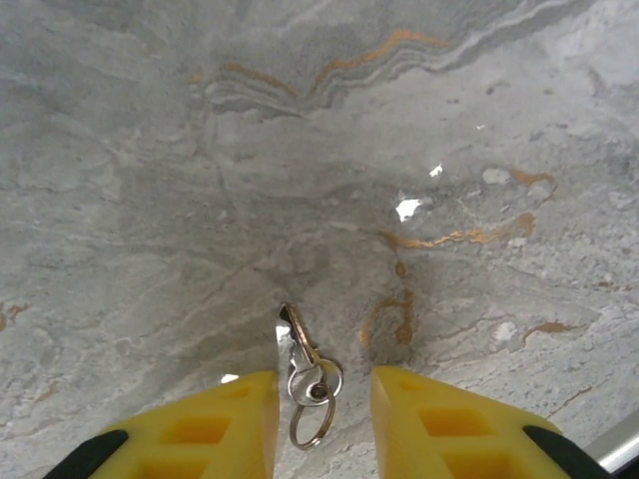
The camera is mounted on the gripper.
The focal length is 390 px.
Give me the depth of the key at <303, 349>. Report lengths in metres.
0.094 m
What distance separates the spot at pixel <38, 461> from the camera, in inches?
4.0 in
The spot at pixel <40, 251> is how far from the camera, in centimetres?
8.1 cm
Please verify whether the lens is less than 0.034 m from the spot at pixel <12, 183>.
no
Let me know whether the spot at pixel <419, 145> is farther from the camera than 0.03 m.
yes
